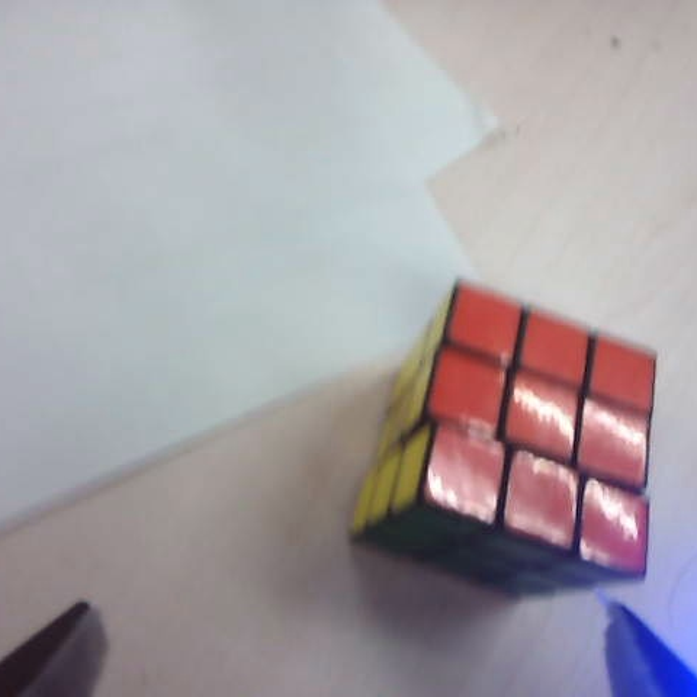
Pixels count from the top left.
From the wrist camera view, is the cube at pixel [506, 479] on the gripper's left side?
Nope.
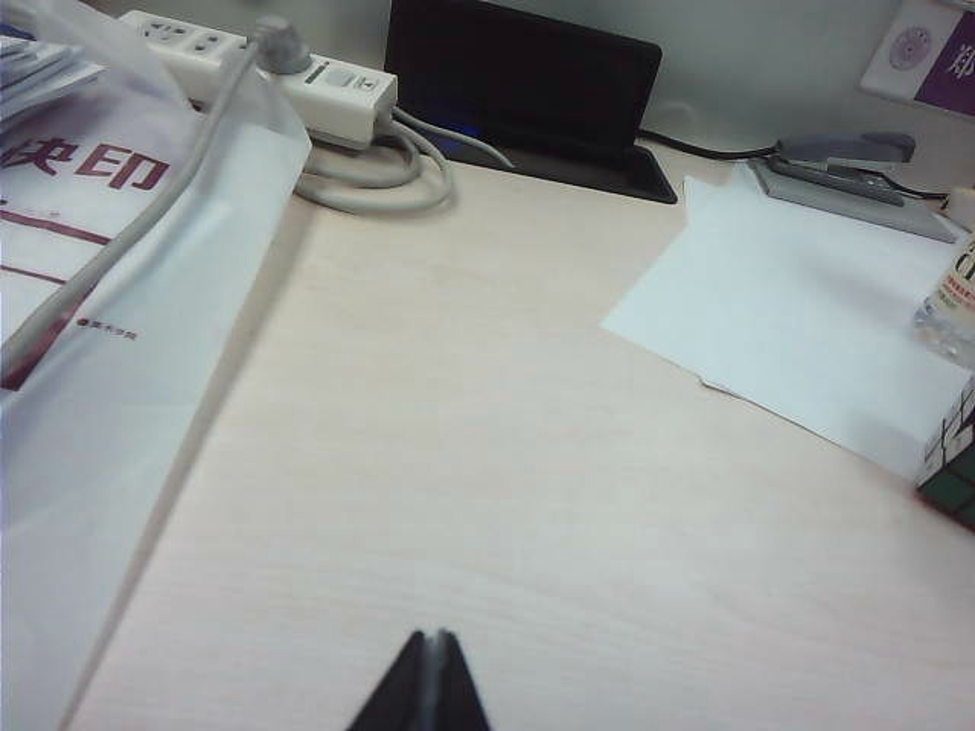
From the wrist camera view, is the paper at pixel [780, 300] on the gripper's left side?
Nope.
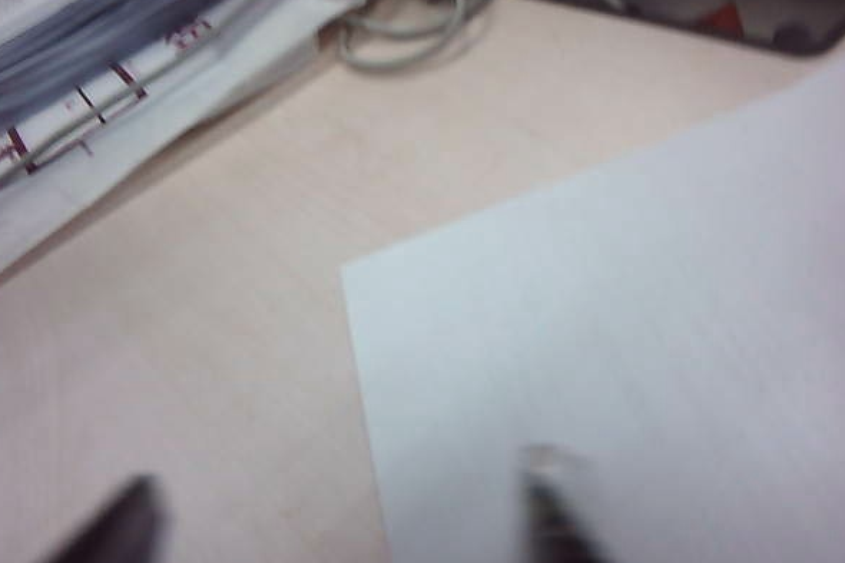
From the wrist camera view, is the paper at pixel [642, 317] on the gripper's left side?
Nope.
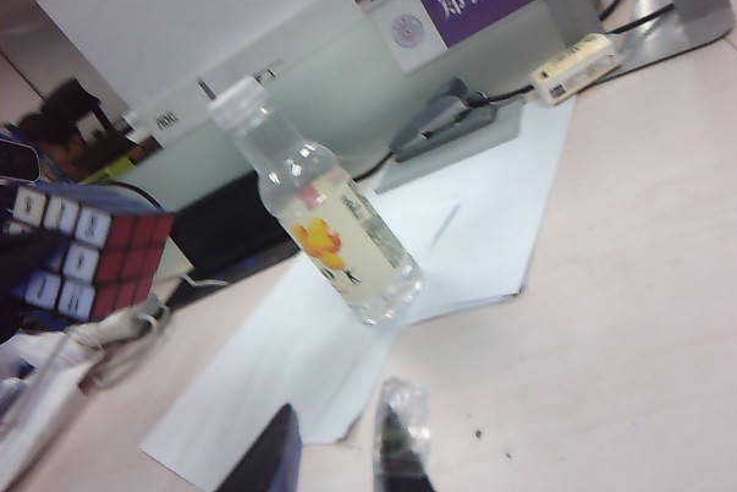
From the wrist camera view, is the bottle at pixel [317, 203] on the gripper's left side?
Yep.
